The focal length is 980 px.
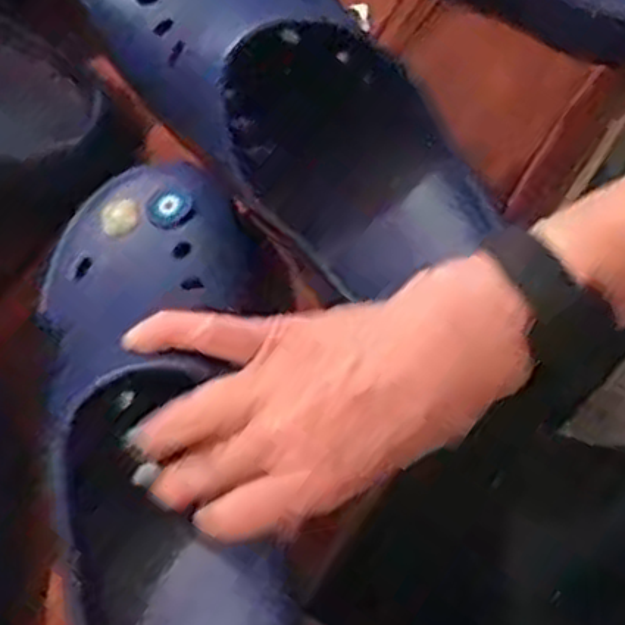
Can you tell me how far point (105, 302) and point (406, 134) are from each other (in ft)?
0.531

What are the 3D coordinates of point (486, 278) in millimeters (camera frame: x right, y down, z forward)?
(66, -13, 371)

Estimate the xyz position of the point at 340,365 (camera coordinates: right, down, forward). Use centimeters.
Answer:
(1.1, 1.9, 38.3)

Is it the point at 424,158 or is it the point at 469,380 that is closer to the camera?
the point at 469,380

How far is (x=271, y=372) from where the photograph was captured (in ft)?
1.275

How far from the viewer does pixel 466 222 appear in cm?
47.4

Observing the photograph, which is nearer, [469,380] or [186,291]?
[469,380]

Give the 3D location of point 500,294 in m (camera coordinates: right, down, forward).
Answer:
(0.071, -0.007, 0.367)

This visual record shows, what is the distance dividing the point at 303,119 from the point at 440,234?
87 mm

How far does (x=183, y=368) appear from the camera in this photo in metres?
0.398

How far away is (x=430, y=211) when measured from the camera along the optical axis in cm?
47.3

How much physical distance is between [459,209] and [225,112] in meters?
0.123

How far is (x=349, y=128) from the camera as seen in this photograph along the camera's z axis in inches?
18.17

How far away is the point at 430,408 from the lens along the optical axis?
0.377m

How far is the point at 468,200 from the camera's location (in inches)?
18.71

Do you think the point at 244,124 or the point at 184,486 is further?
the point at 244,124

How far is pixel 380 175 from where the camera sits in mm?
469

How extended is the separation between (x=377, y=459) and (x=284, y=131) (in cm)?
16.7

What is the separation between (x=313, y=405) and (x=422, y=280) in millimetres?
64

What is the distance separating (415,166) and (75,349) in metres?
0.178

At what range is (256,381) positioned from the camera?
15.33 inches
